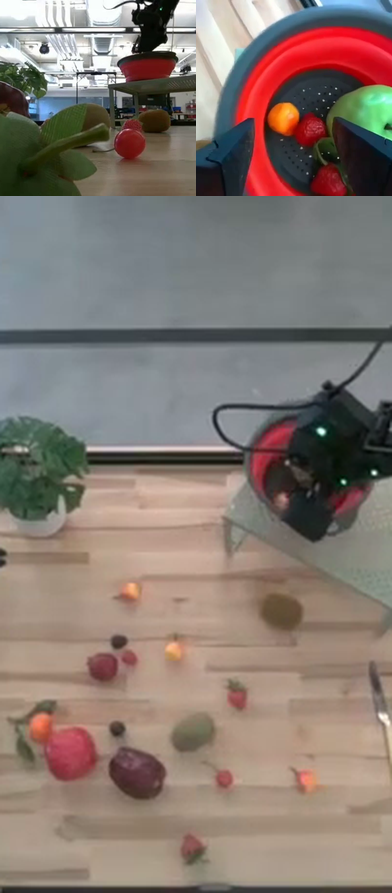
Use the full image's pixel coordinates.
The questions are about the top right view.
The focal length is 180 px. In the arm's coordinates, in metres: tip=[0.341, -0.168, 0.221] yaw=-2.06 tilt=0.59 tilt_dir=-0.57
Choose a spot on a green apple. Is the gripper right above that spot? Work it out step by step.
Green apple: at (377, 116)
Spot straight below the gripper: (288, 131)
Gap right in the image: about 0.063 m
Gap up in the image: about 0.010 m
Image right, in the arm's axes = (cos(yaw), sin(yaw)) = (cos(-2.06), sin(-2.06)) = (-0.470, -0.883)
Image up, in the arm's axes = (-sin(yaw), cos(yaw)) = (0.883, -0.470)
Move = gap right * image right + gap up * image up = 0.063 * (-0.470, -0.883) + 0.010 * (0.883, -0.470) = (-0.021, -0.060) m
Target = tip + move = (0.341, -0.168) + (-0.021, -0.060) = (0.320, -0.228) m
Length of the move = sqrt((-0.021)^2 + (-0.060)^2) = 0.064 m
Lined up (within 0.02 m)? 0.064 >= 0.02, so no
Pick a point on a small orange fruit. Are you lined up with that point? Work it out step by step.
Small orange fruit: at (283, 118)
Spot straight below the gripper: (288, 131)
Gap right in the image: about -0.005 m
Gap up in the image: about 0.012 m
Image right, in the arm's axes = (cos(yaw), sin(yaw)) = (cos(-2.06), sin(-2.06)) = (-0.470, -0.883)
Image up, in the arm's axes = (-sin(yaw), cos(yaw)) = (0.883, -0.470)
Move = gap right * image right + gap up * image up = -0.005 * (-0.470, -0.883) + 0.012 * (0.883, -0.470) = (0.013, -0.001) m
Target = tip + move = (0.341, -0.168) + (0.013, -0.001) = (0.354, -0.169) m
Length of the move = sqrt(0.013^2 + (-0.001)^2) = 0.013 m
Lined up (within 0.02 m)? 0.013 < 0.02, so yes
